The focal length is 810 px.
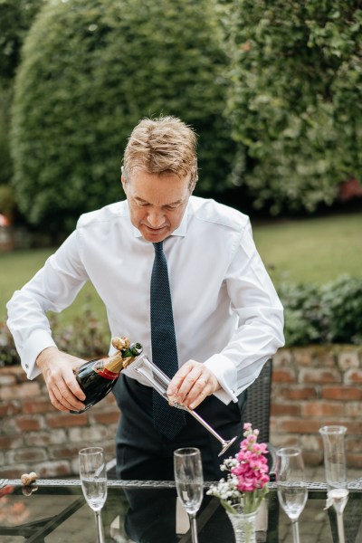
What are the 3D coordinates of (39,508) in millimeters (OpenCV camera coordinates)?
(-429, 717, 2465)

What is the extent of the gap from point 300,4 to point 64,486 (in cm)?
236

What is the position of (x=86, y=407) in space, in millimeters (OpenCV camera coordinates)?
(-283, 407, 2432)

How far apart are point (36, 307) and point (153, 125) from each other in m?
0.80

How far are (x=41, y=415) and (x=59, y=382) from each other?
241cm

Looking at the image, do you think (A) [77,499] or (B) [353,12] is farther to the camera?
(B) [353,12]

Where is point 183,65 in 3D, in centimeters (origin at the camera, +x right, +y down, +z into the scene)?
(2, -195, 769)

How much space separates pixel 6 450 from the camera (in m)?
4.71

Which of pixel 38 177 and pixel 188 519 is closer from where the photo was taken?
pixel 188 519

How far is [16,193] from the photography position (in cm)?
1041

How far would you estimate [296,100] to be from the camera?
4.25 metres

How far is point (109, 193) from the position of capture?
8148mm

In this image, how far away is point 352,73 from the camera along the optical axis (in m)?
3.71

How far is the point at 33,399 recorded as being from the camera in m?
4.66

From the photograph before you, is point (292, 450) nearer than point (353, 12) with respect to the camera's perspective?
Yes

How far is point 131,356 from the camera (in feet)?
7.30

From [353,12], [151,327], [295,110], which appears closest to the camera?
[151,327]

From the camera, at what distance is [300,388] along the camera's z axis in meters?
4.58

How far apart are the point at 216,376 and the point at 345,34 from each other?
1.83 metres

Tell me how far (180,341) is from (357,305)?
2214mm

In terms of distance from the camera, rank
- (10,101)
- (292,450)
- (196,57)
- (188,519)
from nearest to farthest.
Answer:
(292,450), (188,519), (196,57), (10,101)

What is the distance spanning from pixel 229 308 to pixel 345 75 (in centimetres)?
185

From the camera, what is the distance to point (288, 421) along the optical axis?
4629 millimetres
